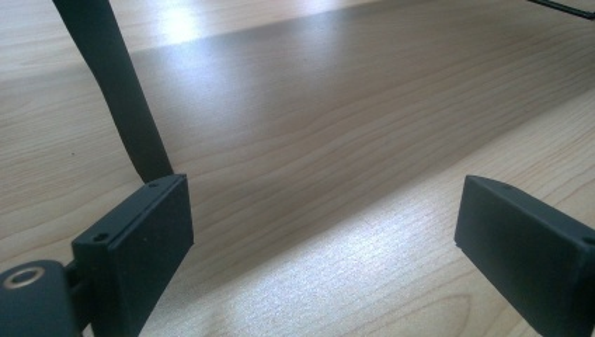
**quick check: point (555, 311) or point (386, 277) closer to cam?**
point (555, 311)

**In this image, which is closer: the shelf leg at (115, 84) or point (97, 120)?**
the shelf leg at (115, 84)

**How much further away from here is point (535, 65) than point (424, 180) (m)?**
0.091 m

**From this vantage point, how far off is point (480, 208) (m)?**
0.087 m

